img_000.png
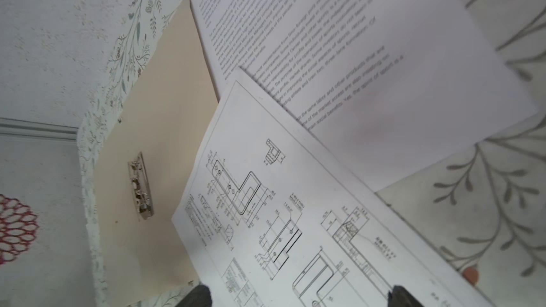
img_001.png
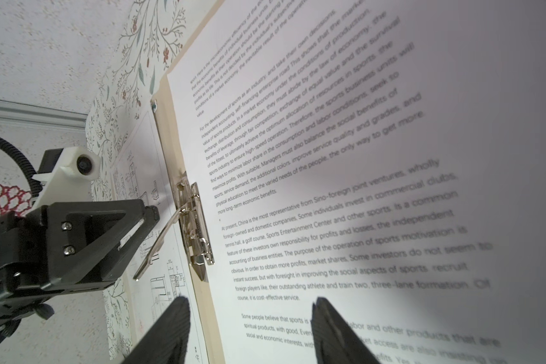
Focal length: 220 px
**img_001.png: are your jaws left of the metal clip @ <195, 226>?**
no

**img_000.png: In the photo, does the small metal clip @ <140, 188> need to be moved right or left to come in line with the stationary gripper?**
right

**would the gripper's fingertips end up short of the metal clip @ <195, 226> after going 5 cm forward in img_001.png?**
yes

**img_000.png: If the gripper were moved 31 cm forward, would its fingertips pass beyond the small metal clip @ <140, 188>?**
yes

